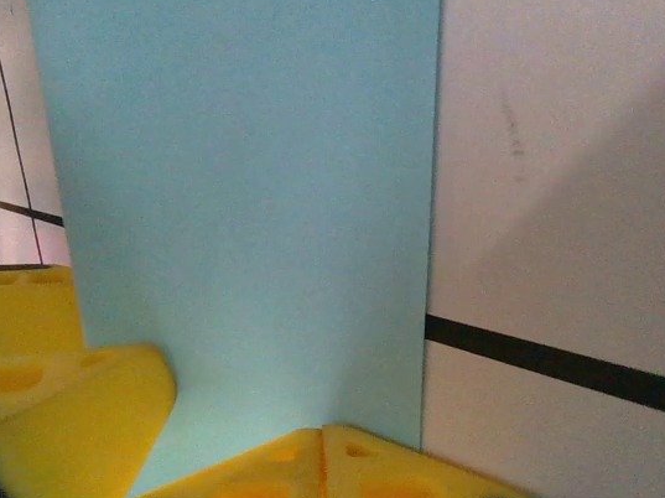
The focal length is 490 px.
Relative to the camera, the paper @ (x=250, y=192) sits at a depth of 3.5 inches.
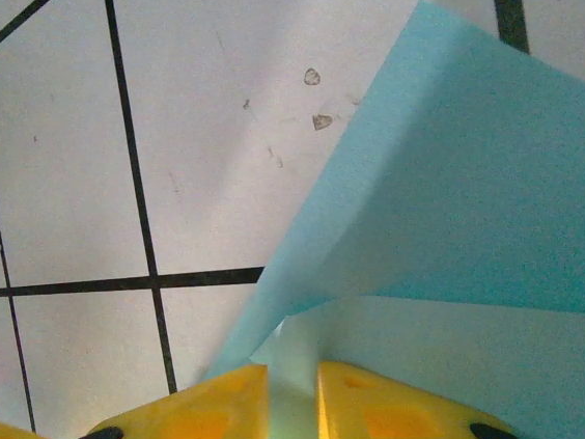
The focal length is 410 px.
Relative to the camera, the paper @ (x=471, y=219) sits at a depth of 2.7 inches.
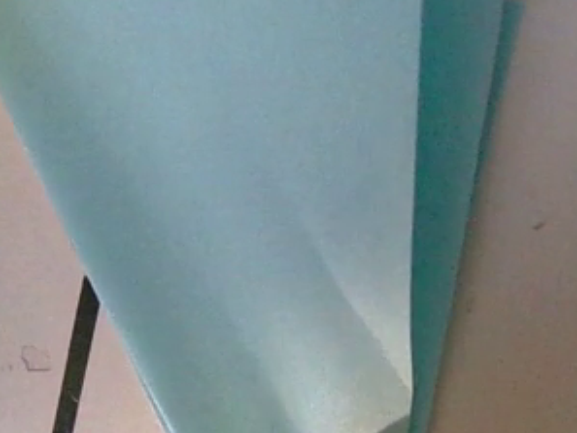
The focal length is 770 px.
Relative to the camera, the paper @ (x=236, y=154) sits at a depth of 3.7 inches.
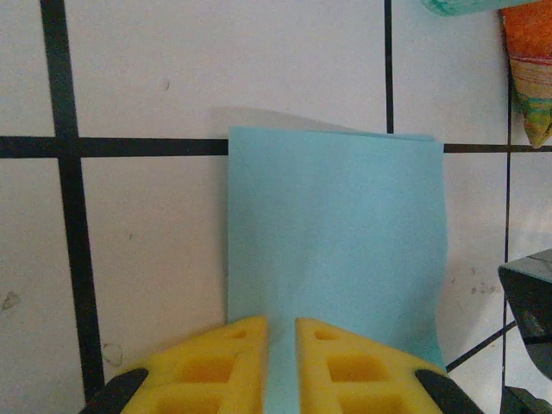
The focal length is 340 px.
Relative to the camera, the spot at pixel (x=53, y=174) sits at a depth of 2.6 inches.
